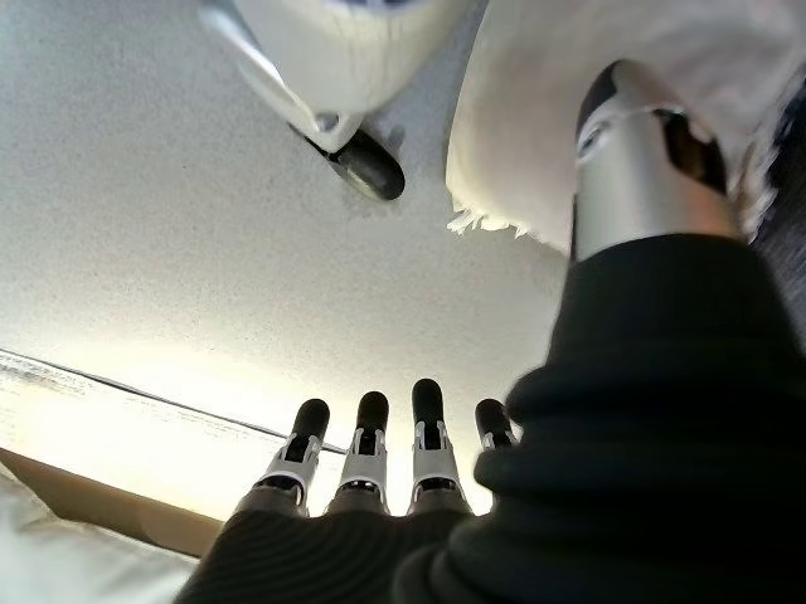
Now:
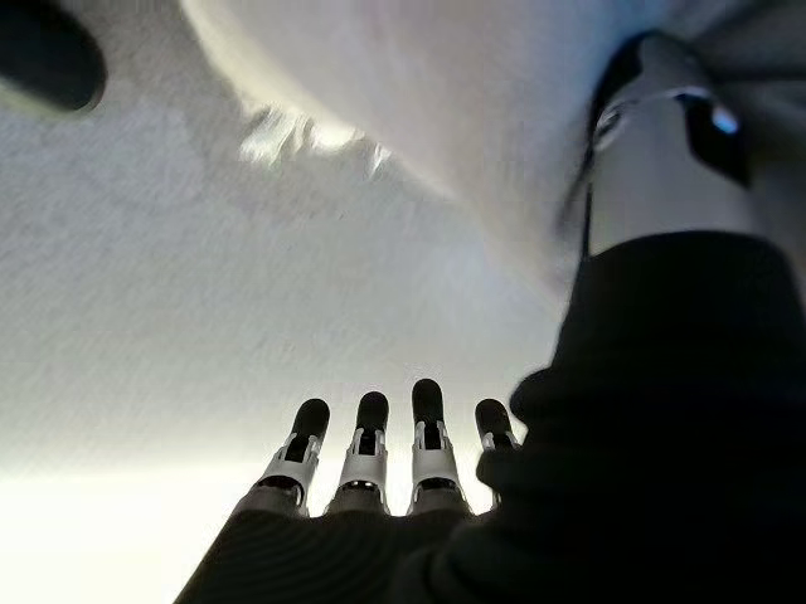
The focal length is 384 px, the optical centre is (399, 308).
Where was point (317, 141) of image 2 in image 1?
[485, 223]
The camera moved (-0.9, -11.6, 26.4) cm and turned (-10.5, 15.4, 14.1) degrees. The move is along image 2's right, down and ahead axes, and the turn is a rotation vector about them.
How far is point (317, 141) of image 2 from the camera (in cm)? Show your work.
In image 1: (485, 223)
Lens distortion: small
Without the rotation = (485, 223) rotated by (10.5, -15.4, -14.1) degrees = (350, 141)
Shift in x = 350 - 317 = 33 px
Pixels from centre = 350 - 399 = -49 px
Depth = (focal length * move right - pixels from centre * move ahead) / shift = (384 * (-0.9) - (-49) * 26.4) / 33 = (-345.6 - (-1293.6)) / 33 = 948 / 33 = 28.7 cm
